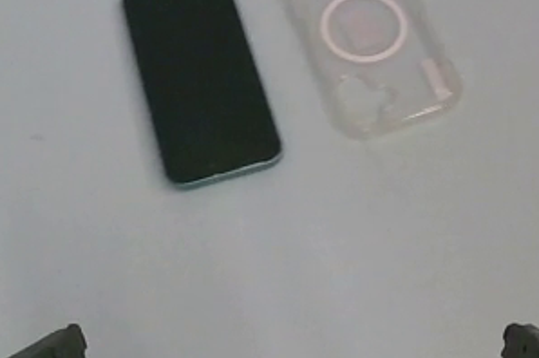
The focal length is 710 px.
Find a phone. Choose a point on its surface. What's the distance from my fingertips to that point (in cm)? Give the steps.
Where the fingertips would meet: at (297, 350), depth ≈ 14.9 cm
Phone: at (205, 96), depth ≈ 42.2 cm
Forward = object depth - fingertip depth = 42.2 - 14.9 = 27.3 cm
Right of the fingertips ≈ -5.9 cm
Down from the fingertips ≈ -11.9 cm
Straight-line distance = √(forward² + right² + down²) = √(27.3² + (-5.9)² + (-11.9)²) = 30.4 cm
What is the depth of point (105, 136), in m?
0.423
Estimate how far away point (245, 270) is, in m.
0.396
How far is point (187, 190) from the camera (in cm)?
41.1
